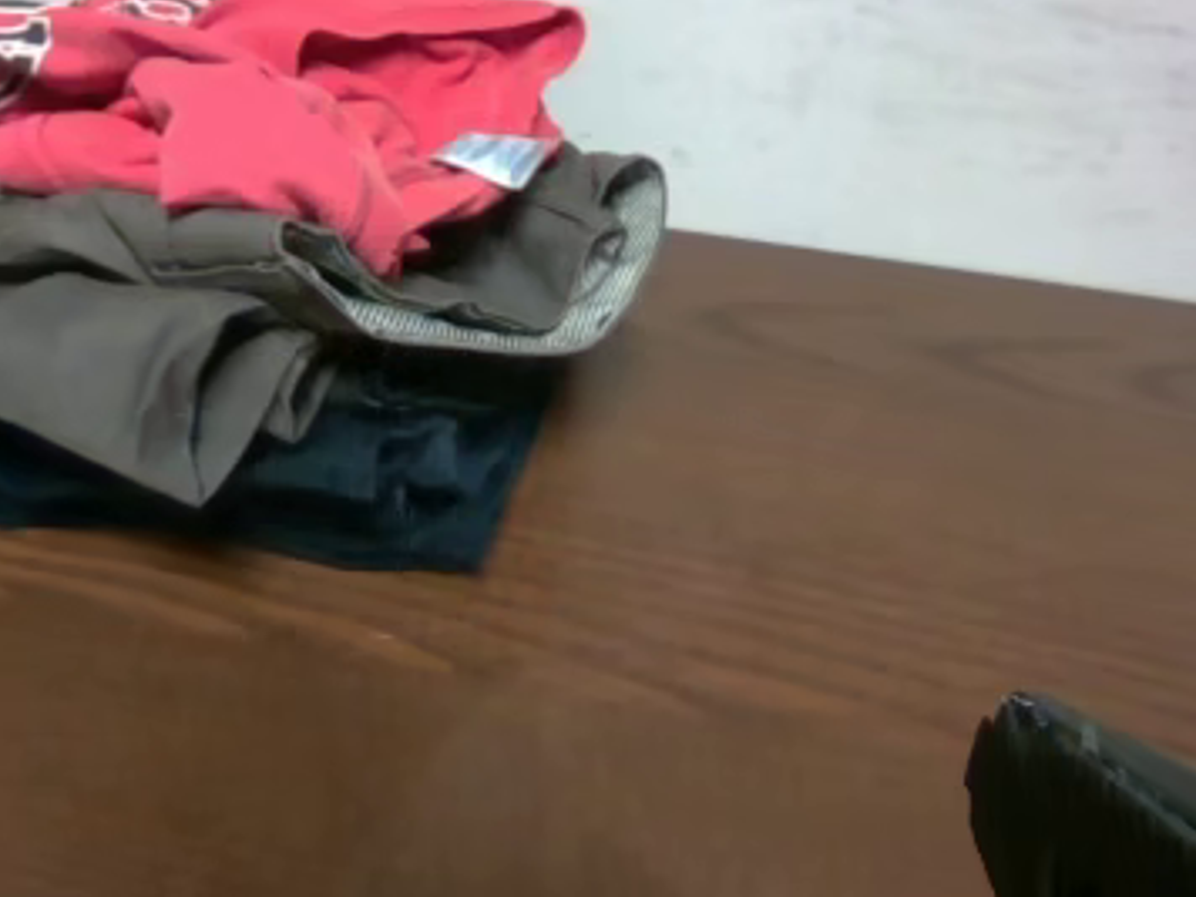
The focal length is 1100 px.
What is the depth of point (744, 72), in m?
0.566
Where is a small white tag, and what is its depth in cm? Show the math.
Position in the image: (498, 156)
Edge pixels: (435, 151), (538, 166)
Span in pixels = sqrt((538 - 435)**2 + (166 - 151)**2) = 104 px
Physical span ~ 3.6 cm
Depth = focal length * physical span / span in pixels = 1100 * 3.6 / 104 = 38.1 cm
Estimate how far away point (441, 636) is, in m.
0.335
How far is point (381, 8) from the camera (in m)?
0.419
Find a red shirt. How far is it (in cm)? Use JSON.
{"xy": [230, 85], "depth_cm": 28.4}
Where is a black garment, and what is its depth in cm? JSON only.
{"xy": [377, 498], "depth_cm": 33.0}
